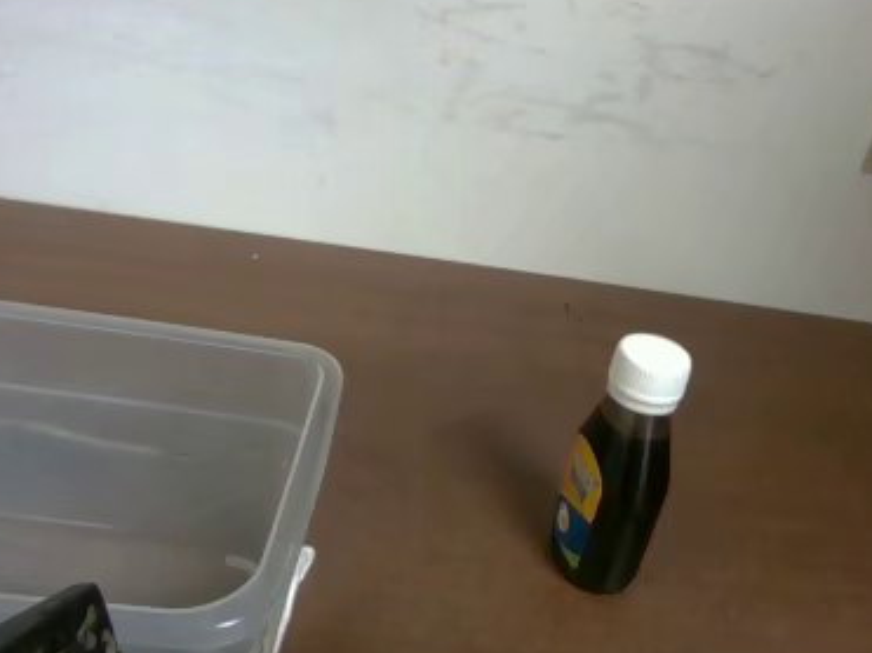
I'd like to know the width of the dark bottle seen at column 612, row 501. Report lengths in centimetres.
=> about 4.0 cm
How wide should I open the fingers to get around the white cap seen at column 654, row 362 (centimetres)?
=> about 2.9 cm
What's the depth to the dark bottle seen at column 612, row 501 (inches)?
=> about 12.3 in
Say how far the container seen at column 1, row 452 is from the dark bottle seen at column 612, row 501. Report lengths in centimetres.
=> about 24.3 cm
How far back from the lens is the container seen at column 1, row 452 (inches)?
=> about 11.7 in
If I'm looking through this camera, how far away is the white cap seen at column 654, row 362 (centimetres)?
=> about 29.4 cm
